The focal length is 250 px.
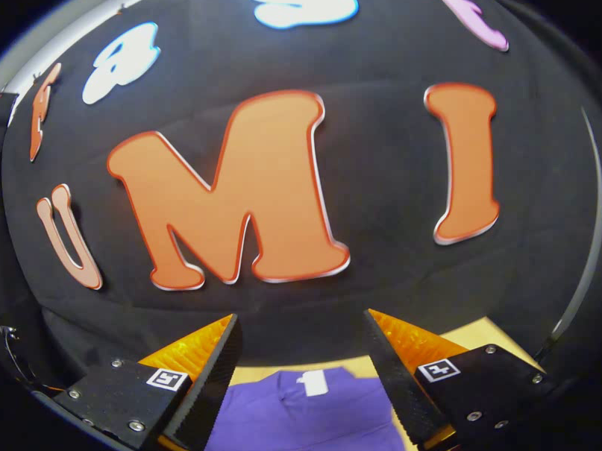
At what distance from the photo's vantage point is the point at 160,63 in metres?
0.242

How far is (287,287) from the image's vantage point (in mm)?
395

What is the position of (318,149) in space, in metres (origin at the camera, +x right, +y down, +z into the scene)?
(0.025, -0.116, 0.306)

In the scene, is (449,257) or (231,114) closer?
(231,114)

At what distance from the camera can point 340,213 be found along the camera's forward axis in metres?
0.341

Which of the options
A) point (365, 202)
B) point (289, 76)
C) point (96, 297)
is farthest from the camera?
point (96, 297)

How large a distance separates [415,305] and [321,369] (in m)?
0.334

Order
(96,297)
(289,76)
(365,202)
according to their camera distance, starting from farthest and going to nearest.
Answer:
(96,297), (365,202), (289,76)

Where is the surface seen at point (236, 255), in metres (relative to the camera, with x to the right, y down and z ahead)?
(-0.104, 0.056, 0.375)

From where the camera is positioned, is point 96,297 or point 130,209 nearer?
point 130,209

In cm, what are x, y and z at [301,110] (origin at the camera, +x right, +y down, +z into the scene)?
(0.1, -17.3, 28.4)

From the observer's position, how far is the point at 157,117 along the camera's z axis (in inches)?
11.51

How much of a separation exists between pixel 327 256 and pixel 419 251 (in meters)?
0.160

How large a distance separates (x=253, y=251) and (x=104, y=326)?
574mm

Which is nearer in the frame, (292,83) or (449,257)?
(292,83)

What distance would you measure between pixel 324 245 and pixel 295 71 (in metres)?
0.290

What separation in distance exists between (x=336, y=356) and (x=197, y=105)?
0.650 metres

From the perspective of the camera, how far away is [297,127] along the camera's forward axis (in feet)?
0.961

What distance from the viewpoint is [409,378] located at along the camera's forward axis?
68 millimetres

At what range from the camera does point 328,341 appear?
455 mm

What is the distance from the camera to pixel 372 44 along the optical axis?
23.2 centimetres

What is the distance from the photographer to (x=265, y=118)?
287 millimetres

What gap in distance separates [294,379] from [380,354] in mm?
544
